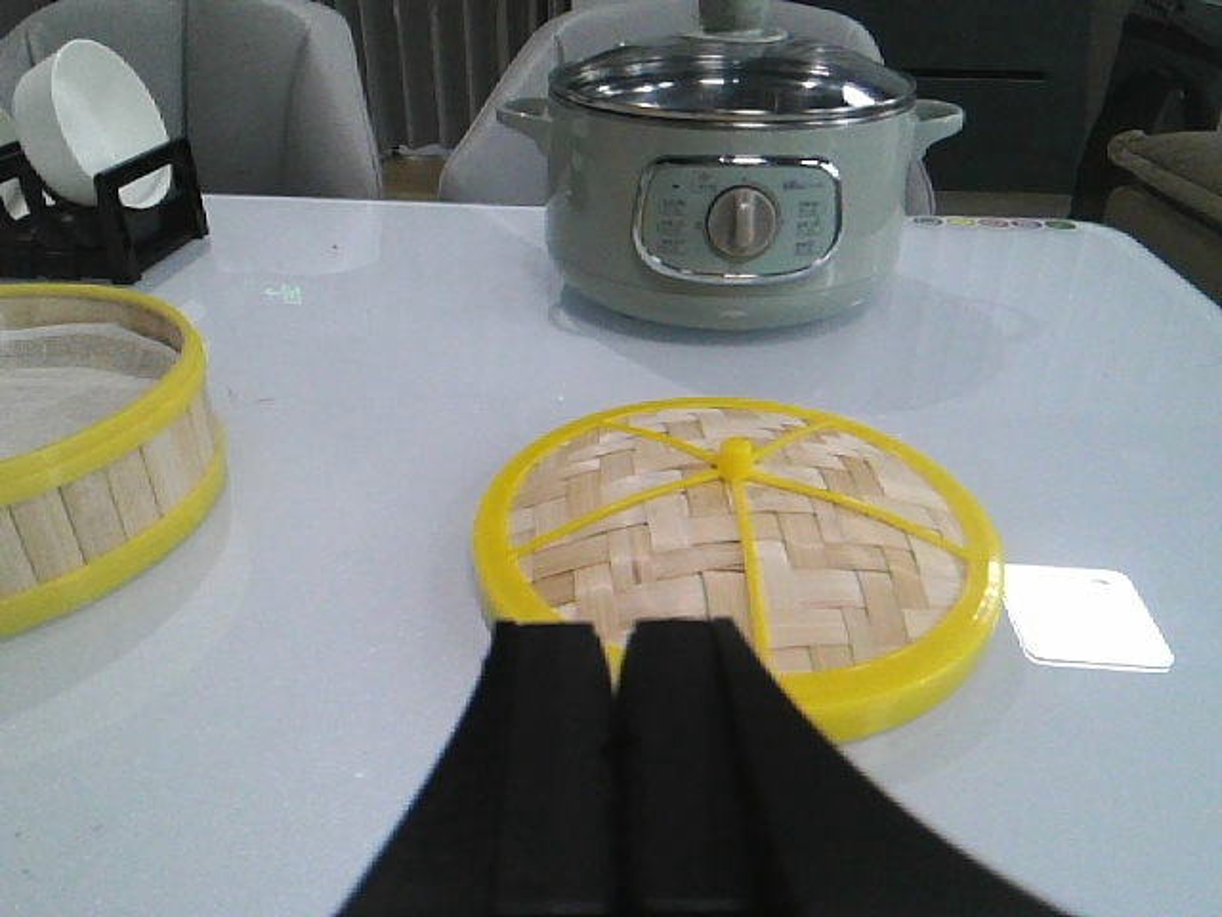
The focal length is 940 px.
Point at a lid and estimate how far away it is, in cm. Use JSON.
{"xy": [604, 85], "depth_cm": 60.8}
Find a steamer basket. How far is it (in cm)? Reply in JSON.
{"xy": [787, 520], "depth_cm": 37.1}
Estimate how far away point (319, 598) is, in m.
0.381
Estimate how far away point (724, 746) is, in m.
0.089
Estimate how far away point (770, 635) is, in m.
0.329
